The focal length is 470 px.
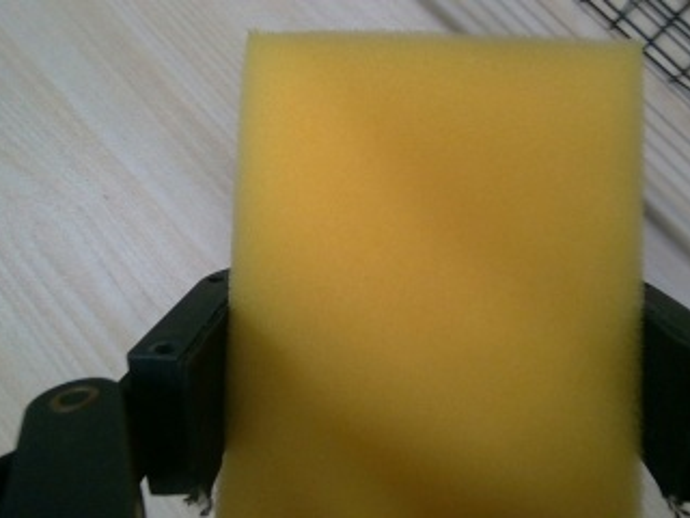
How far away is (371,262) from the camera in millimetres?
75

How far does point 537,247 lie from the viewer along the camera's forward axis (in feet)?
0.239

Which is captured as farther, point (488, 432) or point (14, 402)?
point (14, 402)

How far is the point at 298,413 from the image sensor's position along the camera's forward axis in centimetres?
7.6

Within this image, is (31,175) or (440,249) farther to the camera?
(31,175)

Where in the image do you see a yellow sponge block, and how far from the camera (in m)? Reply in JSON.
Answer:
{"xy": [440, 292], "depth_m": 0.074}

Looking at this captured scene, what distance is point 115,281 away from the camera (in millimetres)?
157

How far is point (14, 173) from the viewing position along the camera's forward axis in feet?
0.542

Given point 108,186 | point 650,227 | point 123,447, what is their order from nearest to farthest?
point 123,447 < point 650,227 < point 108,186

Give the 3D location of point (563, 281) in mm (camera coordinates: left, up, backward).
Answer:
(-35, -4, -72)

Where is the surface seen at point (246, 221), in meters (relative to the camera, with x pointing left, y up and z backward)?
(0.016, 0.006, -0.078)

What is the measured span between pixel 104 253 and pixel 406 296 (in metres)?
0.123

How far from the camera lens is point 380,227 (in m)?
0.075

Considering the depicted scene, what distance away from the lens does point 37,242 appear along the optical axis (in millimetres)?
162

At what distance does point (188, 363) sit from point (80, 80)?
0.144 metres

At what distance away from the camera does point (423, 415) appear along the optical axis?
0.074m

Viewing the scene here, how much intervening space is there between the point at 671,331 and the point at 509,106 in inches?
1.69
